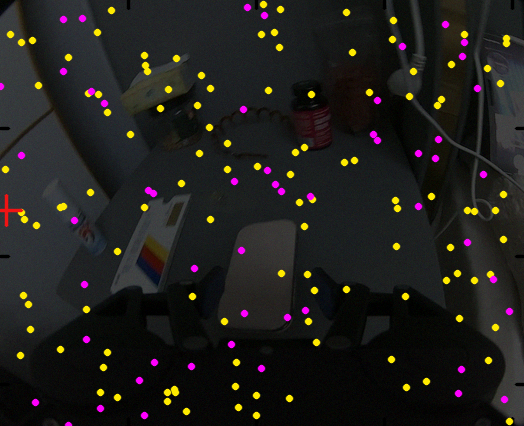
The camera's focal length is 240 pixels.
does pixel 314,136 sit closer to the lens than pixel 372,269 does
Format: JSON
{"result": false}
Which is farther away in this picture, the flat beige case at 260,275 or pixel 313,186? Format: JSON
{"result": "pixel 313,186"}
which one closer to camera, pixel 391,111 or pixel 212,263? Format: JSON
{"result": "pixel 212,263"}
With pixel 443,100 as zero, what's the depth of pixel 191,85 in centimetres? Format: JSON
{"result_cm": 19.9}
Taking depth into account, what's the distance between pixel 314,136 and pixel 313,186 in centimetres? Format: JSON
{"result_cm": 8.3}
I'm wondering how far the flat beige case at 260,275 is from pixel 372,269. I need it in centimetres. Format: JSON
{"result_cm": 10.1}
